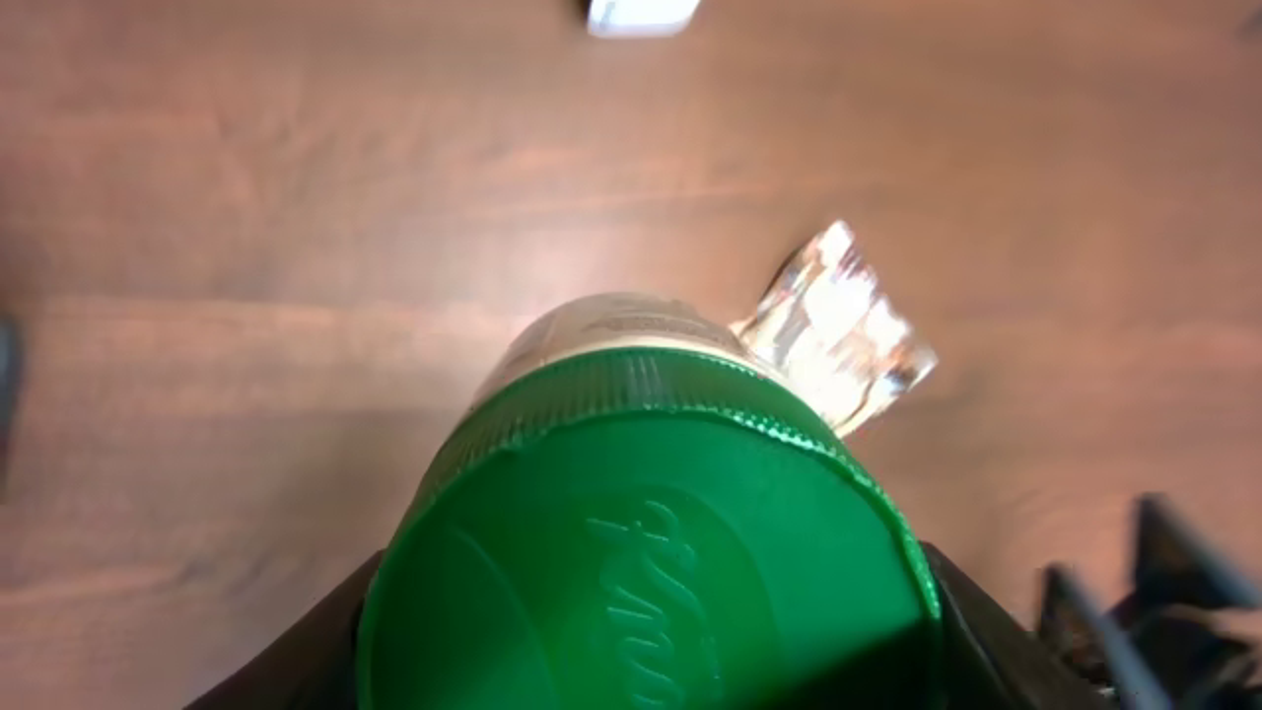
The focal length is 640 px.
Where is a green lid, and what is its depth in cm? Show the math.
Location: (655, 551)
Endpoints: (399, 529), (906, 529)
Size in the image = 906 - 399 = 507 px
Physical size: about 5.5 cm
Depth = focal length * physical size / size in the image = 640 * 5.5 / 507 = 6.9 cm
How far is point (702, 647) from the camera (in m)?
0.072
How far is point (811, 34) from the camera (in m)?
0.558
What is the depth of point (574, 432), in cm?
6.6
